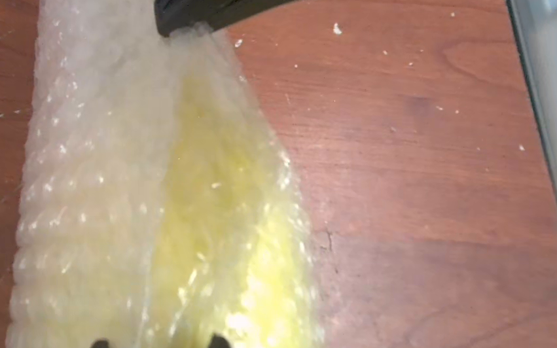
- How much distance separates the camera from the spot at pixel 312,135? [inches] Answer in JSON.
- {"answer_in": 8.6}
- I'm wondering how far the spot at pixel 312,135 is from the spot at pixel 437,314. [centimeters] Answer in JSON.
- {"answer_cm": 8.6}
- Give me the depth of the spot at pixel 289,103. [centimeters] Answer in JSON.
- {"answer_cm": 21.8}
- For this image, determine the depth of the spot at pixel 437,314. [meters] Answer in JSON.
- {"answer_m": 0.219}
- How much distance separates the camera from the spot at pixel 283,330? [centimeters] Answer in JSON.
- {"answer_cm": 11.6}
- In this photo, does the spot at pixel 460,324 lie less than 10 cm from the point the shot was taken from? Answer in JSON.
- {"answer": false}
